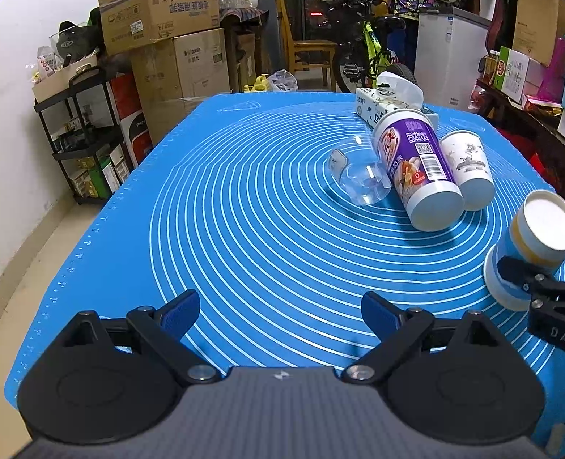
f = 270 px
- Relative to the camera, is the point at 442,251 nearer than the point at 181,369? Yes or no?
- No
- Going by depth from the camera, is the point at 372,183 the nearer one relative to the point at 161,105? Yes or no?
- Yes
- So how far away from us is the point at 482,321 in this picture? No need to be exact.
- It's about 7 centimetres away.
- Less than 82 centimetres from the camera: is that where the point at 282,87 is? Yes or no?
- No
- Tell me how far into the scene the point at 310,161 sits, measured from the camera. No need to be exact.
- 32 centimetres from the camera.
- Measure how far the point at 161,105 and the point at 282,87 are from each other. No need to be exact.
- It's about 97 centimetres.
